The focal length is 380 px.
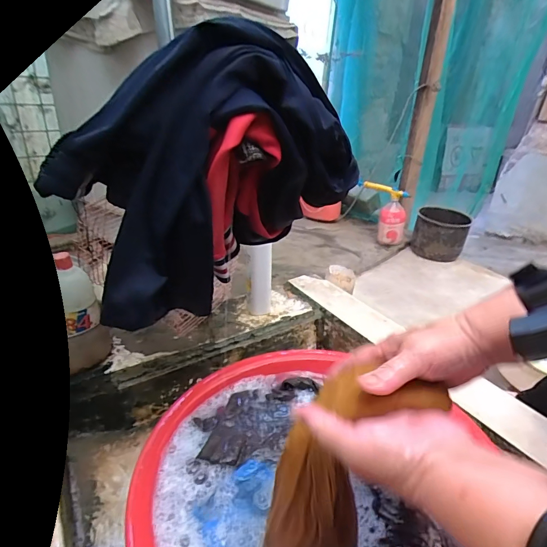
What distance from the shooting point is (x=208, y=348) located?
0.740 meters

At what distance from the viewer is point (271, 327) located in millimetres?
807

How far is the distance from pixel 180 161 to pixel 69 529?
0.542m

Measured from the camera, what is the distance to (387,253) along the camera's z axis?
148.6 centimetres

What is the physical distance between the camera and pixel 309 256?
1386 millimetres

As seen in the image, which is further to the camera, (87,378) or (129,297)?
(87,378)

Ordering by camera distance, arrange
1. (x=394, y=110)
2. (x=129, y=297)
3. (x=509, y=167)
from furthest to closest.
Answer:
(x=394, y=110), (x=509, y=167), (x=129, y=297)

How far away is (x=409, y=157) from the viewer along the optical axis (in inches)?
62.77

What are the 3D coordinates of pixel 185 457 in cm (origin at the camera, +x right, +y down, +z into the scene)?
(-11.4, 23.9, 49.0)

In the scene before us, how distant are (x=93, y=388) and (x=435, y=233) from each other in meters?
1.262

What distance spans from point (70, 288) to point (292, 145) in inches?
17.94

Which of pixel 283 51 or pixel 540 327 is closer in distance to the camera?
pixel 540 327

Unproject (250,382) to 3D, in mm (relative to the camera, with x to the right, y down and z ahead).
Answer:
(-39, 180, 625)

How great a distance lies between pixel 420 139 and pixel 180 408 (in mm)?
1466

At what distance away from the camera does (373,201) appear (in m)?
1.669

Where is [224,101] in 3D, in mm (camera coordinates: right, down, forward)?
(-41, -144, 316)

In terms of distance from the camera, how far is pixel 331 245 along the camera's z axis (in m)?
1.541

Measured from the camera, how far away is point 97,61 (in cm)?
102.3

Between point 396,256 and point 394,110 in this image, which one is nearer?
point 396,256

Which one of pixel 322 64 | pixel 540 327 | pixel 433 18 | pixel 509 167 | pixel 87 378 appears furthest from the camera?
pixel 509 167

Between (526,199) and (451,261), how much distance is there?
0.879 m

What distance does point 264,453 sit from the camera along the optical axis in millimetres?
506

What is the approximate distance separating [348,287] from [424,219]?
608 millimetres
